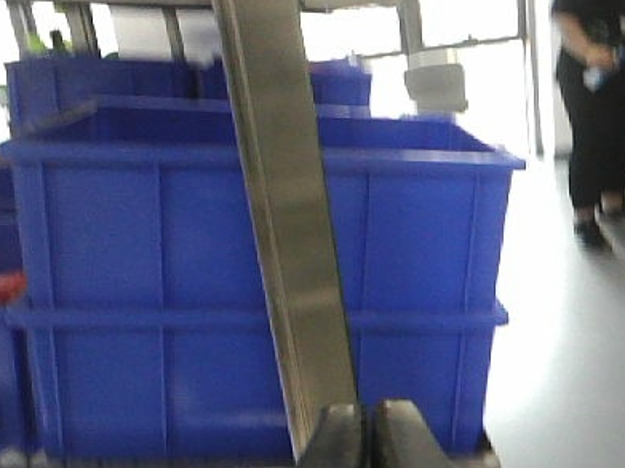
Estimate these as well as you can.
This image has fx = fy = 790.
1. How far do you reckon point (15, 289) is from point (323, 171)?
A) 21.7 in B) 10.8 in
A) 21.7 in
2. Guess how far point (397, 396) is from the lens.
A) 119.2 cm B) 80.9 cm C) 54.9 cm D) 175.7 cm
B) 80.9 cm
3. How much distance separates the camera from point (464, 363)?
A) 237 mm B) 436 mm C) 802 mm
C) 802 mm
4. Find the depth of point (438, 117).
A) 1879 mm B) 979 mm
B) 979 mm
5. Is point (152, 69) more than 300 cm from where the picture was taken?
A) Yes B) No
B) No
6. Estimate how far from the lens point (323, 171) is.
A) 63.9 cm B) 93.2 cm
A) 63.9 cm
